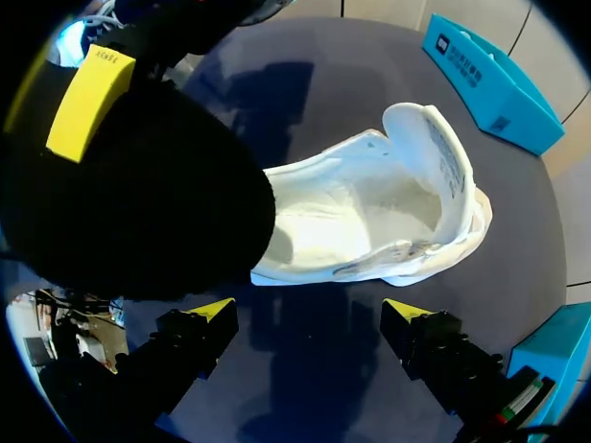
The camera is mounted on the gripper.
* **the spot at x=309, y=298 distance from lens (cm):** 20.0
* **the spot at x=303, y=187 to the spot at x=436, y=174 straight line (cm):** 10.4
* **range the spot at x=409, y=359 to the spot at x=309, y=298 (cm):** 14.6
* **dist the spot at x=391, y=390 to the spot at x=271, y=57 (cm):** 62.6
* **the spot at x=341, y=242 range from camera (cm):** 18.6
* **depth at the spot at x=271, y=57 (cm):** 34.3
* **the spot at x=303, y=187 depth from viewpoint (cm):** 16.7
